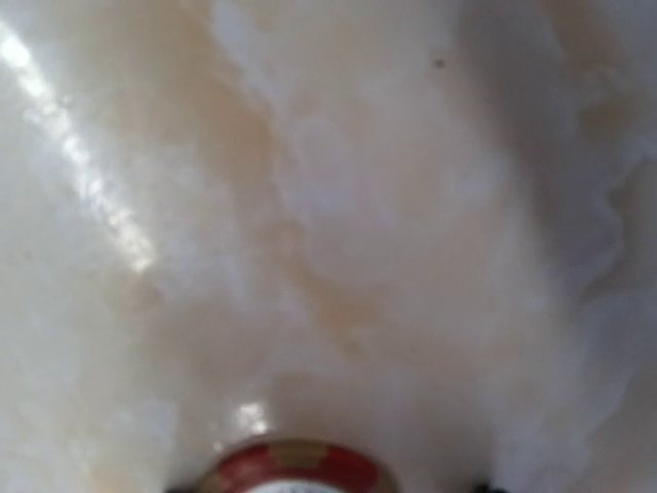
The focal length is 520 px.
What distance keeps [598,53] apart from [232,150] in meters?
0.053

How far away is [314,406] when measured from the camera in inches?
3.30

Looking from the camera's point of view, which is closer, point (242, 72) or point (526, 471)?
point (242, 72)

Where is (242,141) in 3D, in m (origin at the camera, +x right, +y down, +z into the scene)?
(-0.011, -0.014, 0.070)

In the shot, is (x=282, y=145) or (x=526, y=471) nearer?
(x=282, y=145)

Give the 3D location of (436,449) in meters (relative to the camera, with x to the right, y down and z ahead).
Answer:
(0.020, 0.036, 0.088)

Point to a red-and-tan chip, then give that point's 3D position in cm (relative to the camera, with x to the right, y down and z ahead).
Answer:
[299,471], at (-0.4, 3.9, 8.5)

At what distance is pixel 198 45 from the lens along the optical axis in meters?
0.065

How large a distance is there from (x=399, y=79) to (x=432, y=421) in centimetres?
5.6

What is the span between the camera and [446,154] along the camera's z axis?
0.071 meters

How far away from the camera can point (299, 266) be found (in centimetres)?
7.6

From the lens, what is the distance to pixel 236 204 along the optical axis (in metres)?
0.072

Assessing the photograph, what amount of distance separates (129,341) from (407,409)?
0.152 ft

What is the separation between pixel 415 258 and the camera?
0.248ft

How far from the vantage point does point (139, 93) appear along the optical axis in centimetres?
6.7

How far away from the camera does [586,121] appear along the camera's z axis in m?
0.069
